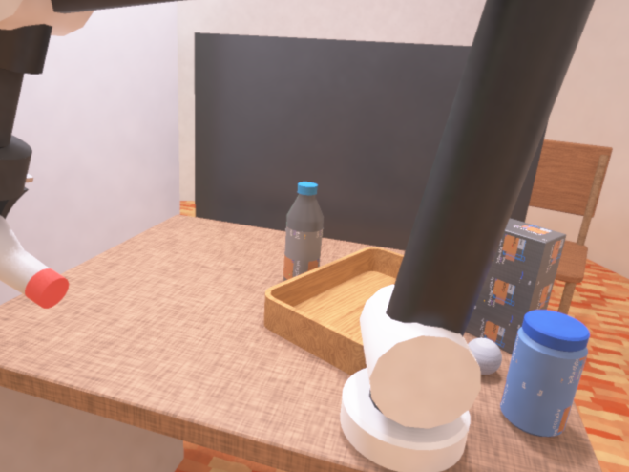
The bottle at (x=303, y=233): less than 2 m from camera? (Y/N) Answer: Y
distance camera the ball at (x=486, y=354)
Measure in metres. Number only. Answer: 0.562
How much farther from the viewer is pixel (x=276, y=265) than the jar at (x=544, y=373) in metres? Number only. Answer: 0.381
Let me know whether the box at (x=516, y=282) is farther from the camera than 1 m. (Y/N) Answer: N
